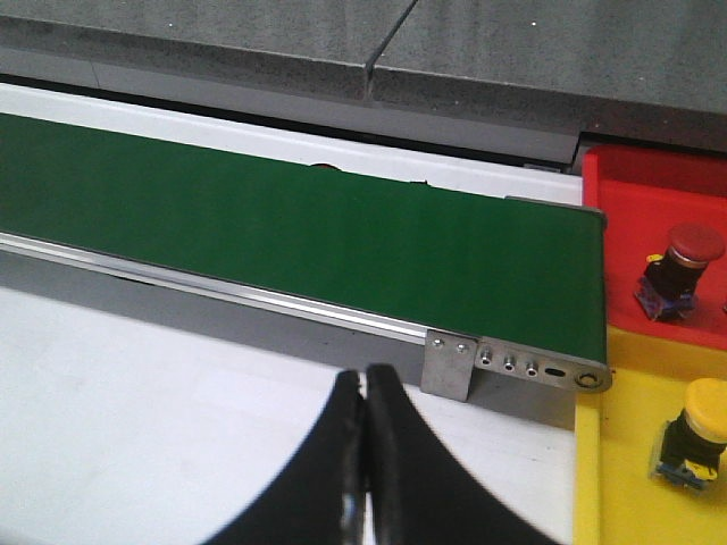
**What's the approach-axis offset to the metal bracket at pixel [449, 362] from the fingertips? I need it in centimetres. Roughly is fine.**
23

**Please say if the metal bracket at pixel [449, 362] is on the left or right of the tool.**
right

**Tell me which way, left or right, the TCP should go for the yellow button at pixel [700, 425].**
right

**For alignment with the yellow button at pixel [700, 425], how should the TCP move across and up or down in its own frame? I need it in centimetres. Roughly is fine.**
18 to the right and 12 down

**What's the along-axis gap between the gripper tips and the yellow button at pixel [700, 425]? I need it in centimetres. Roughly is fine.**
16

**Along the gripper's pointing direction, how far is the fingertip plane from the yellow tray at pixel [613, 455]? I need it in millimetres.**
202

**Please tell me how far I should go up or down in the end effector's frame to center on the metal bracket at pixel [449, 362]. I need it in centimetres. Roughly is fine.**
12 down

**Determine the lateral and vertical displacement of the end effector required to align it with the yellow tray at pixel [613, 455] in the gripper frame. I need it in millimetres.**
160 to the right and 177 down

